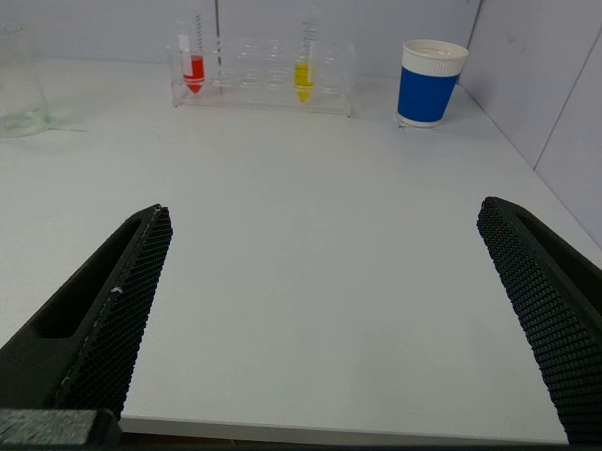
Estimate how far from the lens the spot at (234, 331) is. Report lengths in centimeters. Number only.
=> 25.4
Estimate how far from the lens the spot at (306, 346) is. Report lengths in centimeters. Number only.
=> 24.9
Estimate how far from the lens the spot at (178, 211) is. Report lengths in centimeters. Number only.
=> 35.0
